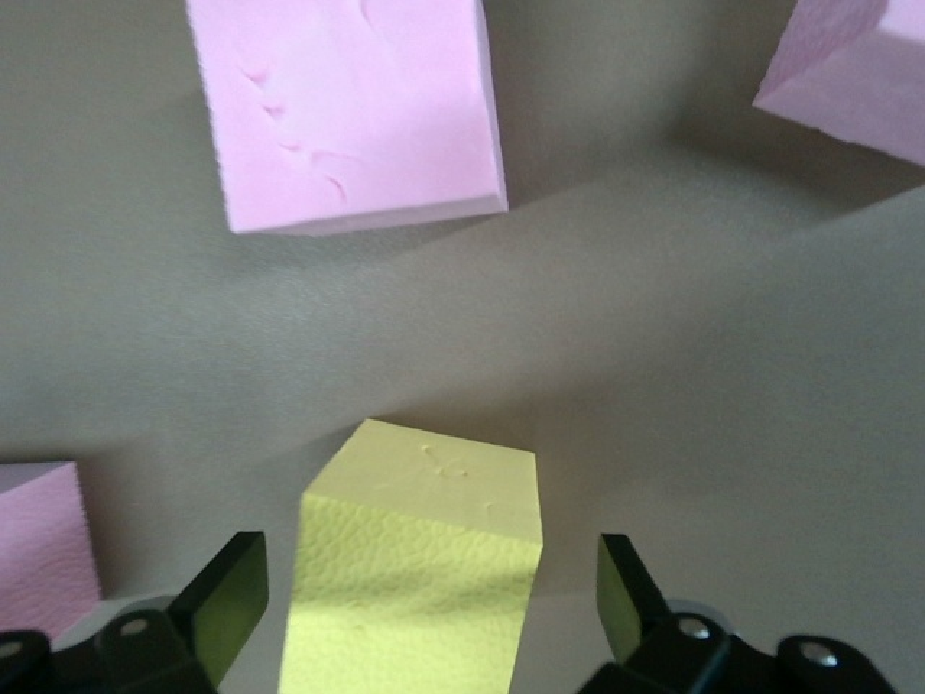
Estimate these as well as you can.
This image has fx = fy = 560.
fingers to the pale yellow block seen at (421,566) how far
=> About 3.1 cm
